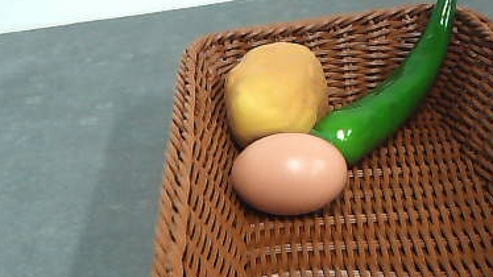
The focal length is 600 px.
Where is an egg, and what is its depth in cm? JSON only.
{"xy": [286, 174], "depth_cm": 30.3}
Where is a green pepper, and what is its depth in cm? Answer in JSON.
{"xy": [356, 128], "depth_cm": 34.1}
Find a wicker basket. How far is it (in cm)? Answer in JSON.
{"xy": [442, 271], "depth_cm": 27.8}
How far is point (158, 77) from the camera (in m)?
0.546
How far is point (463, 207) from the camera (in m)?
0.312
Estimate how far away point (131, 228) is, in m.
0.357
